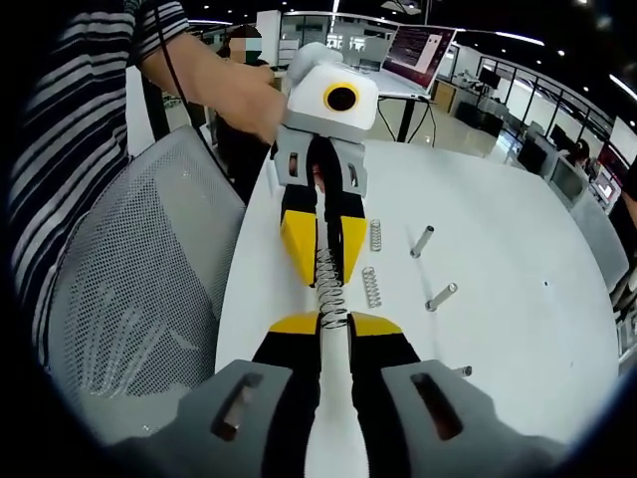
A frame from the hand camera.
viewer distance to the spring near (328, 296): 128 mm
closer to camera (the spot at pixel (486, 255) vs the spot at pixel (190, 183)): the spot at pixel (190, 183)
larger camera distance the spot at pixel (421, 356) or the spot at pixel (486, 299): the spot at pixel (486, 299)
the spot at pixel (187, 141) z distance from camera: 227 mm
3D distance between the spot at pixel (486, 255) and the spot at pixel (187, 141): 533 mm
